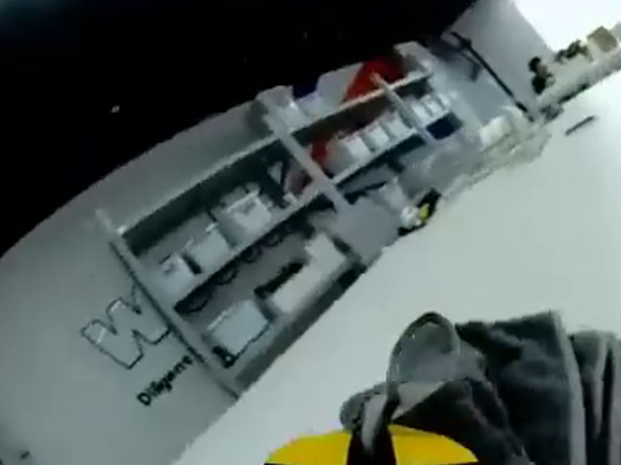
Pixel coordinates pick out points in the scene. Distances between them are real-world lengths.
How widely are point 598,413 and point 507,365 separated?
3.25 inches

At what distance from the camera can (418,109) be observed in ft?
13.280

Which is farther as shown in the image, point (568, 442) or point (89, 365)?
point (89, 365)

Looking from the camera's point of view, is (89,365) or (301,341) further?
(89,365)

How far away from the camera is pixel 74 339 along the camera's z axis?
217.7 centimetres

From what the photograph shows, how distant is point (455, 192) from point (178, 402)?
7.767 ft

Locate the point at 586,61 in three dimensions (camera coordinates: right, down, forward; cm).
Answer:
(269.6, -190.7, 253.5)

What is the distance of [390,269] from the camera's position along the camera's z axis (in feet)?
3.489

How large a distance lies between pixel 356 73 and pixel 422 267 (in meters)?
4.766

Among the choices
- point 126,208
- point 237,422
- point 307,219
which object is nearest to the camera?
point 237,422

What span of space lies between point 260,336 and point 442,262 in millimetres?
1880

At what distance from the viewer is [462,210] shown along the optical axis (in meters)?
1.043

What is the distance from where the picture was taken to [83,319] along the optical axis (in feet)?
7.463

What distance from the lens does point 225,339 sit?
2.309m

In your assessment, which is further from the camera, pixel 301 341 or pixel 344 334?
pixel 301 341

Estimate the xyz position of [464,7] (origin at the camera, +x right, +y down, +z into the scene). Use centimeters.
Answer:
(246.3, -408.6, 495.6)

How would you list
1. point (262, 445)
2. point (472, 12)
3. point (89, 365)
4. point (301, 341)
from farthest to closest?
point (472, 12) → point (89, 365) → point (301, 341) → point (262, 445)

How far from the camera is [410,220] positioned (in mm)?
1359

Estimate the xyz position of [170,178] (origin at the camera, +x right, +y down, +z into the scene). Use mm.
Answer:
(-1287, -507, 3064)

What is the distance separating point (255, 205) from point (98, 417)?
6.488 feet

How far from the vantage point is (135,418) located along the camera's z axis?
214.3 centimetres

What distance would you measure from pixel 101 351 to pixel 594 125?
3.052m

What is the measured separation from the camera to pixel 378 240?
94.74 inches
